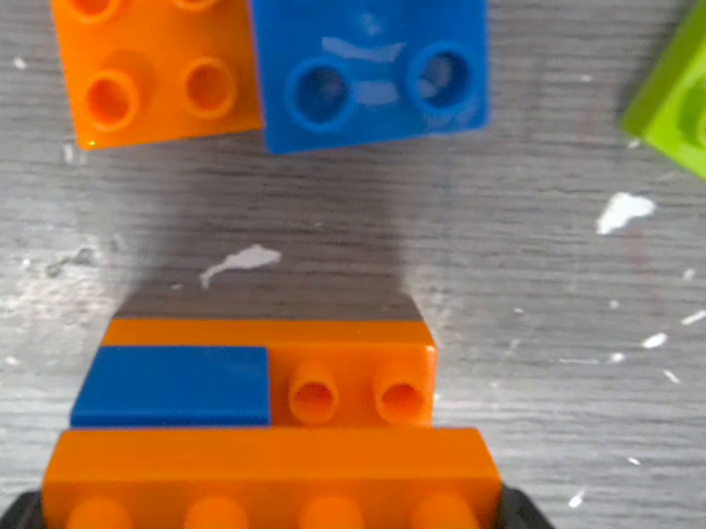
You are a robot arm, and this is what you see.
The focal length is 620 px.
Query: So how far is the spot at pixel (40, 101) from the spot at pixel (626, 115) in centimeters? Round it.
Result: roughly 11cm
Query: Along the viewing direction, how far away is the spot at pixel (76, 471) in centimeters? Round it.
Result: roughly 8cm
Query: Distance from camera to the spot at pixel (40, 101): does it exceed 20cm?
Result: no
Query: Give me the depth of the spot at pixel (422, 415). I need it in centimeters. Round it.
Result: roughly 12cm
